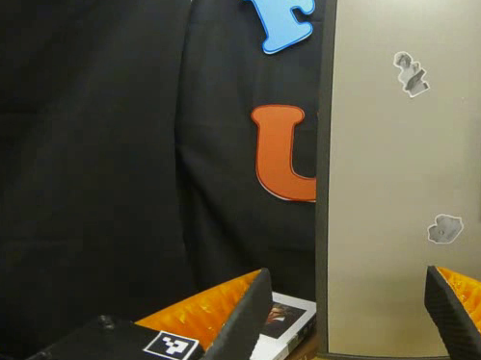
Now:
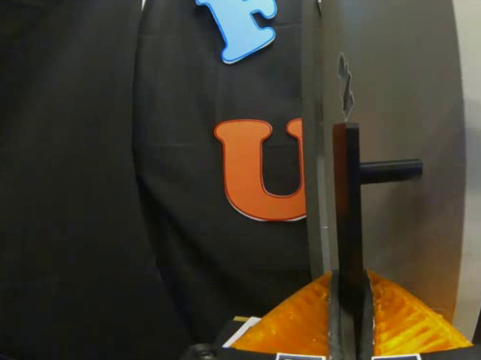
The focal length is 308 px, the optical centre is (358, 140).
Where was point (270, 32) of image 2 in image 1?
[308, 26]
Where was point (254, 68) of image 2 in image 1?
[292, 59]
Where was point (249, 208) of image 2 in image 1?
[276, 187]
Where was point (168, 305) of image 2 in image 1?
[187, 274]
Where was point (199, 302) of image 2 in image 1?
[215, 274]
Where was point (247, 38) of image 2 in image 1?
[286, 31]
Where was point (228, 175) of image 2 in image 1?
[260, 155]
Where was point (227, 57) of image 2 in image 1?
[268, 48]
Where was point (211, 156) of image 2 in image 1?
[246, 137]
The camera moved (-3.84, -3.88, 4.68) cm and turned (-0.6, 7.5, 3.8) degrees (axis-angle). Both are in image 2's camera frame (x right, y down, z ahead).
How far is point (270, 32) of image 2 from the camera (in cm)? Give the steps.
Same point in image 1: (308, 26)
Lens distortion: too large to triangulate
Depth by eye ~ 72.1 cm
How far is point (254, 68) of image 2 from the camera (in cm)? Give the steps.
Same point in image 1: (292, 59)
Lens distortion: too large to triangulate
Depth by eye ~ 71.4 cm
